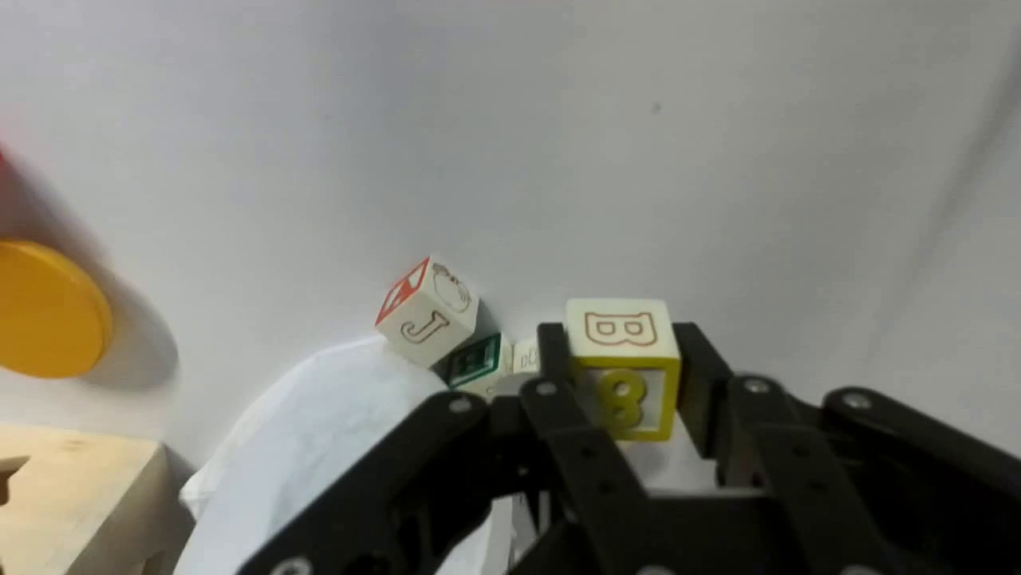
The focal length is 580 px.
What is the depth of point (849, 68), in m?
0.207
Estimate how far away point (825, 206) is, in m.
0.235
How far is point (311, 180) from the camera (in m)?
0.240
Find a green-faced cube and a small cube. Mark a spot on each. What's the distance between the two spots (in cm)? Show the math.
Green-faced cube: pixel (477, 364), depth ≈ 26.3 cm
Small cube: pixel (624, 366), depth ≈ 14.9 cm
Gap in the image plane ≈ 4.7 cm
Depth gap = 26.3 − 14.9 = 11.4 cm
Total distance = √(gap in the image plane² + depth gap²) = √(4.7² + 11.4²) = 12.3 cm
